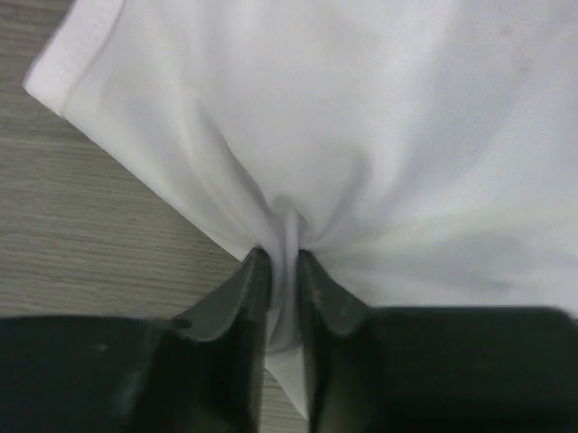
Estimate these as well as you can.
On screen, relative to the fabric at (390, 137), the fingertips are lower.
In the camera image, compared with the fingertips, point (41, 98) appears higher.
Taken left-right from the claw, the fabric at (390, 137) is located 4.4 cm to the right.
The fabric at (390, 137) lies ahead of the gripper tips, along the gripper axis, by 3.3 cm.
